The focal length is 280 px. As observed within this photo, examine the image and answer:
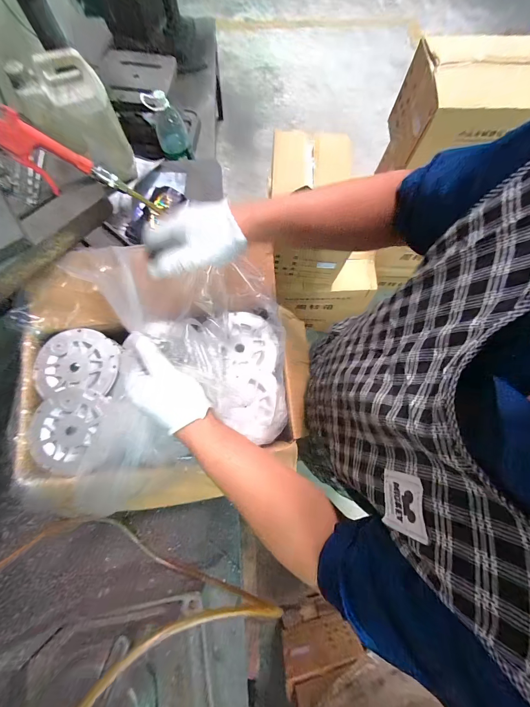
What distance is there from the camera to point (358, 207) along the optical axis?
34.9cm

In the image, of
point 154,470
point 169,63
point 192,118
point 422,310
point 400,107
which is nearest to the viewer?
point 422,310

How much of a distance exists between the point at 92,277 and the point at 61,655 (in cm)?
65.6

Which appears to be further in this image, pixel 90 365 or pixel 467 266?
pixel 90 365

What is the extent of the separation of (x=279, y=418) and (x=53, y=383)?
15.14 inches

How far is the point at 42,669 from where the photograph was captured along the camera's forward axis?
48.6 cm

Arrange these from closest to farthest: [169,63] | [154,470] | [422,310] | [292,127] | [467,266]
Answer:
1. [467,266]
2. [422,310]
3. [154,470]
4. [169,63]
5. [292,127]

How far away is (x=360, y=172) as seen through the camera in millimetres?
1788

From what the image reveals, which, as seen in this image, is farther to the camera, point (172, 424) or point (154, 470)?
point (154, 470)

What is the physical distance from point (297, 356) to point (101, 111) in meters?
0.746

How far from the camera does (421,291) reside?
251 mm

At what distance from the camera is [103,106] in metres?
0.665

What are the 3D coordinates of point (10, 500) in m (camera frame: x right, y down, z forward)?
(-0.555, 0.321, 0.612)

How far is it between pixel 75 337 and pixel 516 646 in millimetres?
600

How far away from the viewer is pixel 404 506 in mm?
213

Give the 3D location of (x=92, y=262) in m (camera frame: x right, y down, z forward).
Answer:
(-0.284, -0.150, 0.462)

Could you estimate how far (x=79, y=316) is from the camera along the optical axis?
49.3 cm

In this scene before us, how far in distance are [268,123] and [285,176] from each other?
0.777 m

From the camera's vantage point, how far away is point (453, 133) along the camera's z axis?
0.729m

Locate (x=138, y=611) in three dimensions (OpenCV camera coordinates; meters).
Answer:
(-0.242, 0.494, 0.538)

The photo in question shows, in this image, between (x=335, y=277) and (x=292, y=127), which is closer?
(x=335, y=277)

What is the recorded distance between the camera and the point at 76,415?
18.09 inches
